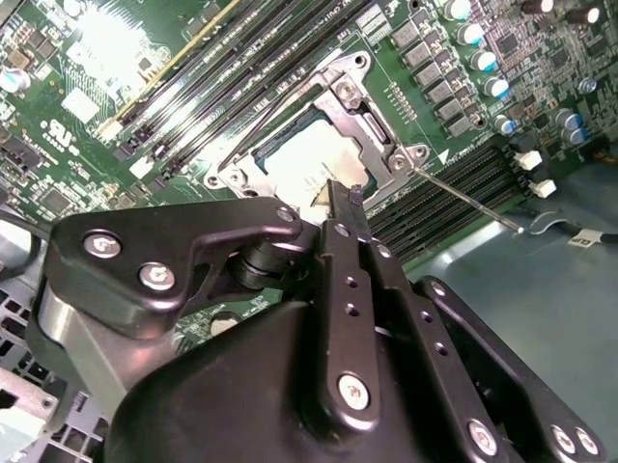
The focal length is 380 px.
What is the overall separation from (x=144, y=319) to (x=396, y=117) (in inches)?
6.26

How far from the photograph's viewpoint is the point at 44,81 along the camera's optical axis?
0.568 feet

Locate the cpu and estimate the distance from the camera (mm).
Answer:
(304, 159), 189 mm

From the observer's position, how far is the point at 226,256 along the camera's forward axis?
9.9 cm

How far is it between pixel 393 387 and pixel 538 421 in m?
0.033

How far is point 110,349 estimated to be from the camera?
0.215 ft

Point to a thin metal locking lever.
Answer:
(468, 202)

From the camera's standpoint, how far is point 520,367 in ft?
0.315

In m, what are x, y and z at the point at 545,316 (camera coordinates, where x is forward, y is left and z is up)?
(0.167, -0.105, -0.039)

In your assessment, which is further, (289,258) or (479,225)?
(479,225)

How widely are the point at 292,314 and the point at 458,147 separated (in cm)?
15.3

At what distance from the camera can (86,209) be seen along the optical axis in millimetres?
208

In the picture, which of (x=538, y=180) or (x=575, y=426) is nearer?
(x=575, y=426)

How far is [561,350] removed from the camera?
0.502 feet

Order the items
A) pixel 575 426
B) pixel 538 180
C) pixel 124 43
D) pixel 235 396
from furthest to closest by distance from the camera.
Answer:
pixel 538 180
pixel 124 43
pixel 575 426
pixel 235 396

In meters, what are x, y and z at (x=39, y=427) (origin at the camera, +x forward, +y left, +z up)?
(0.170, 0.121, -0.089)

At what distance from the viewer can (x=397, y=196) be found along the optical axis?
0.211m

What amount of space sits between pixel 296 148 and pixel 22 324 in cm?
20.7

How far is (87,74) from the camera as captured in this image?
0.566 ft
